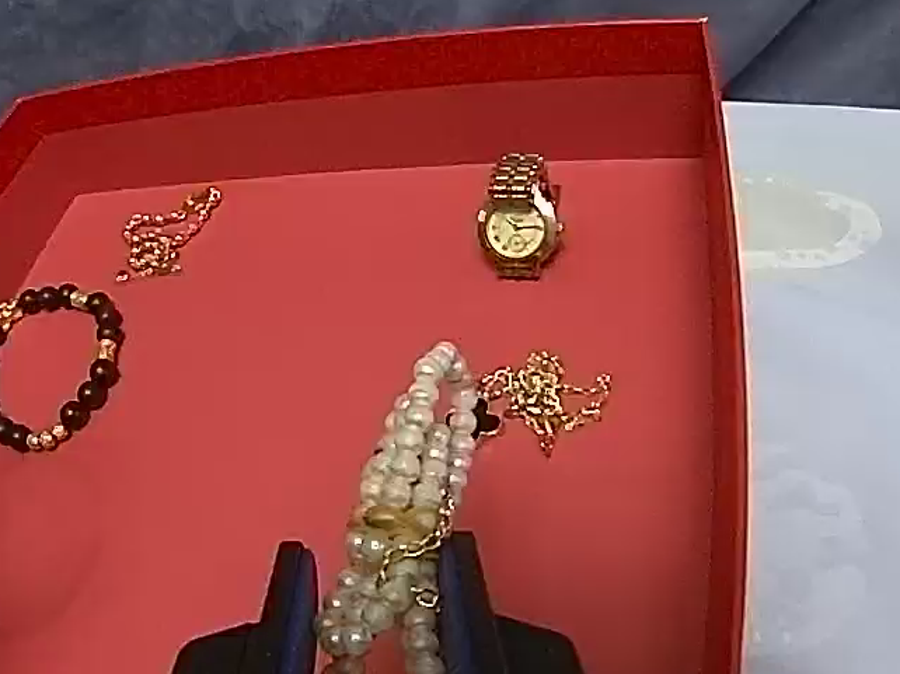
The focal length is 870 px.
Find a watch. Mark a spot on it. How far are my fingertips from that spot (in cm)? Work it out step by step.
Where the fingertips would meet: at (380, 579), depth ≈ 12.9 cm
Watch: at (517, 219), depth ≈ 23.0 cm
Ahead = object depth - fingertip depth = 23.0 - 12.9 = 10.1 cm
Right of the fingertips ≈ 3.8 cm
Down from the fingertips ≈ -6.9 cm
Distance = sqrt(ahead^2 + right^2 + down^2) = sqrt(10.1^2 + 3.8^2 + (-6.9)^2) = 12.8 cm
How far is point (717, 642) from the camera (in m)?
0.137
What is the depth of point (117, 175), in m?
0.312
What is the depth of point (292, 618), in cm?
10.3
